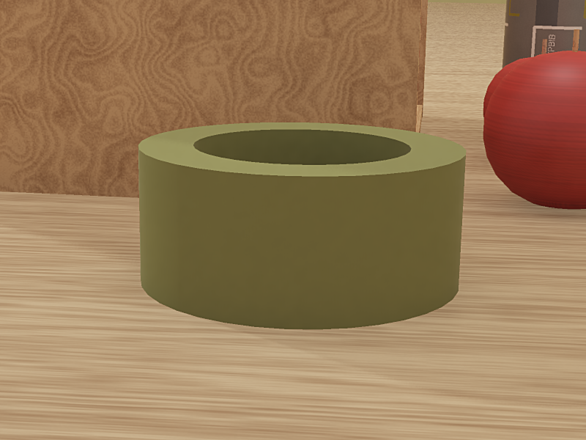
Estimate how far from the lens the point at (423, 361) is. Use meters. Just the number.
=> 0.299
Estimate how far from the lens the point at (307, 220) is. Use meters. Just the number.
=> 0.316
Estimate how far from the lens the point at (144, 276) is. Use meters. Just the number.
=> 0.359
